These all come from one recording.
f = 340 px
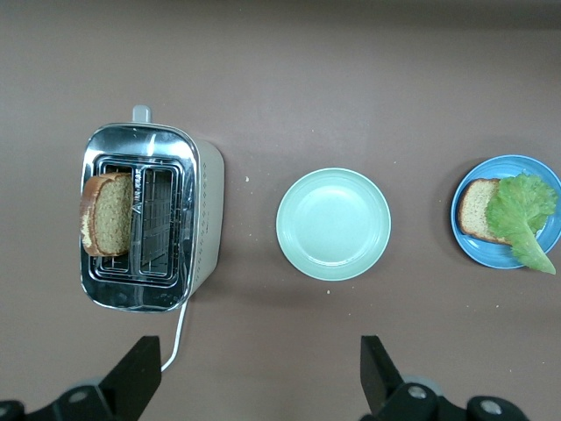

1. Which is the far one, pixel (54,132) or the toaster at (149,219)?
pixel (54,132)
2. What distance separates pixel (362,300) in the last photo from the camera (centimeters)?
62.8
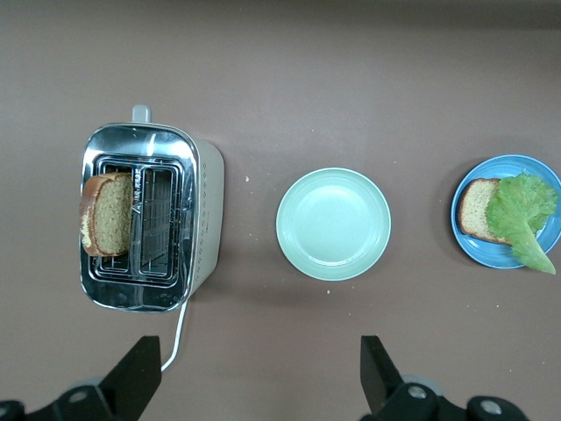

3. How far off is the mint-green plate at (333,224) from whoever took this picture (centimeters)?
60.7
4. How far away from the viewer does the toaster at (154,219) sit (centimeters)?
46.1
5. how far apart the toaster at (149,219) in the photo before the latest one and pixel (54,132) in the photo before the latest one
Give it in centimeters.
32.4
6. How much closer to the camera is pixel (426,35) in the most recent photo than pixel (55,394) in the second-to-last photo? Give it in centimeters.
8.8
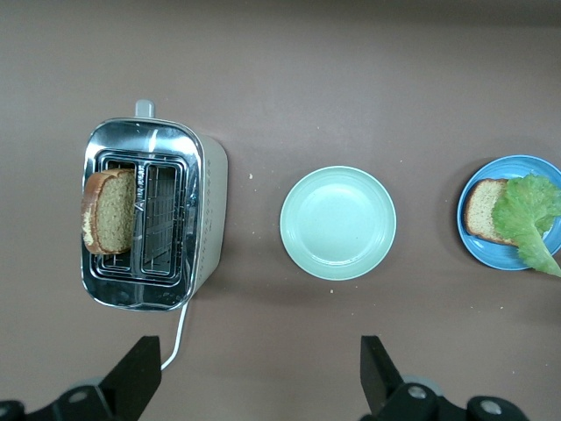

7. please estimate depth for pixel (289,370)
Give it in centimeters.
64.2
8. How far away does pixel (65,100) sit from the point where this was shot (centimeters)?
59.2
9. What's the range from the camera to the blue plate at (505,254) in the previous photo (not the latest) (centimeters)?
59.9
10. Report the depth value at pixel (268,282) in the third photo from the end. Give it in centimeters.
62.9
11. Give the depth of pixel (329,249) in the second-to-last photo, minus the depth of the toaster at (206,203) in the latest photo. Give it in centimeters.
16.2
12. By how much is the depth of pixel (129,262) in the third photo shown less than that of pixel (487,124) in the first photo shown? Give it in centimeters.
14.9
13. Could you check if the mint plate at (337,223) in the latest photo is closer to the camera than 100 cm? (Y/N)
Y
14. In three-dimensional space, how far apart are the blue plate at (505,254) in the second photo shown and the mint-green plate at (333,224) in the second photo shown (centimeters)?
31.0
